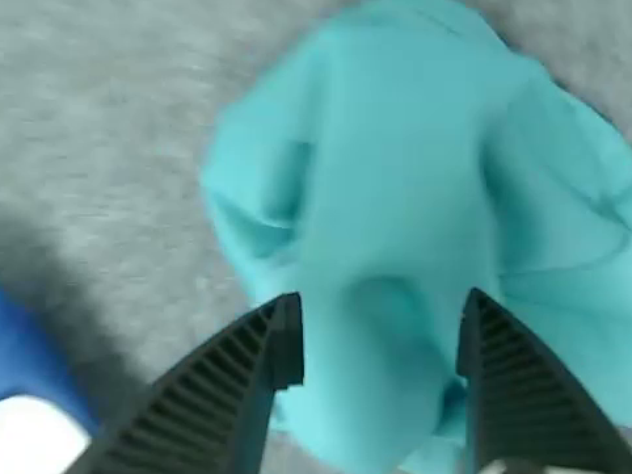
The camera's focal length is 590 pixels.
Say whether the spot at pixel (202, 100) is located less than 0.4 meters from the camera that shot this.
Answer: yes
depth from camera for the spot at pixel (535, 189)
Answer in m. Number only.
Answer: 0.213
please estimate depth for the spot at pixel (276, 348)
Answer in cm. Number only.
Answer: 12.0
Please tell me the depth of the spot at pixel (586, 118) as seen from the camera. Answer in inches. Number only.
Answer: 8.9
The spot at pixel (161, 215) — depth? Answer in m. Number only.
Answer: 0.258
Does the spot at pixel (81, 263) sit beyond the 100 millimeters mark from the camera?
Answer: yes
